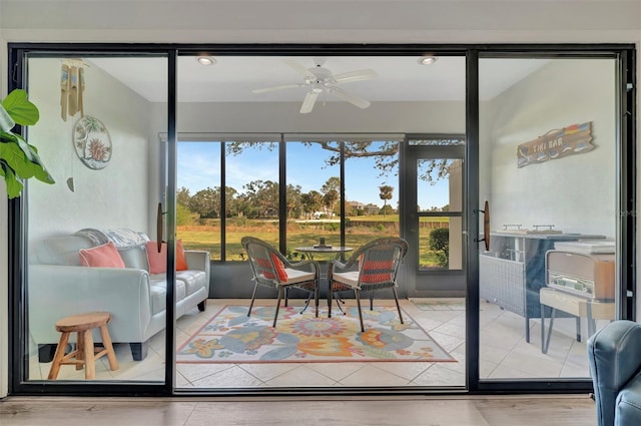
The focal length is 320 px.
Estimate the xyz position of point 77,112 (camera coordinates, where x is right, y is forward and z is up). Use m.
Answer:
(-1.76, 2.31, 0.73)

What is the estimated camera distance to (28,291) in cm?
210

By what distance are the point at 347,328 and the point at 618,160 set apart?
257 centimetres

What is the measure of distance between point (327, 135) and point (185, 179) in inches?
84.9

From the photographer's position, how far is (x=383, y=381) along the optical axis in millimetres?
2244

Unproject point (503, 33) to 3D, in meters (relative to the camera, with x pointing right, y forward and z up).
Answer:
(1.16, 2.03, 1.14)

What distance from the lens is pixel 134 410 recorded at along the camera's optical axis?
1.89 metres

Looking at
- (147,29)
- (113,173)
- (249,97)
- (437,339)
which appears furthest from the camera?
(249,97)

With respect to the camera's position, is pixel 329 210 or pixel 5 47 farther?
pixel 329 210

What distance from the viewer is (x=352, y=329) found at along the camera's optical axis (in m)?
3.27

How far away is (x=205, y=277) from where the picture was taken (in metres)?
3.87

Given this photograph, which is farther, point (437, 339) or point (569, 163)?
point (437, 339)

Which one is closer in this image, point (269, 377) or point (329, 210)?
point (269, 377)

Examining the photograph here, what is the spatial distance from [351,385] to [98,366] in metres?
1.71

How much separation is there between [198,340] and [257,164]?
2.55 meters

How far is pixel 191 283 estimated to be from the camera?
348 cm

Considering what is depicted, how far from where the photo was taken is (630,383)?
4.17 feet

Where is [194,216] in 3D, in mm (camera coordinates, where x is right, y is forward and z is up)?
(-1856, 4707, -44)

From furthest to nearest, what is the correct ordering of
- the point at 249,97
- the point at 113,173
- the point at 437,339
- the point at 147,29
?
the point at 249,97
the point at 437,339
the point at 113,173
the point at 147,29

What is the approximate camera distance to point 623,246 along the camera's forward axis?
6.79 feet

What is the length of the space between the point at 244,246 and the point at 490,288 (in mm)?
2446

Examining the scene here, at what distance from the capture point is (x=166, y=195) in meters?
2.13

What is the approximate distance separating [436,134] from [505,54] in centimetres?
251
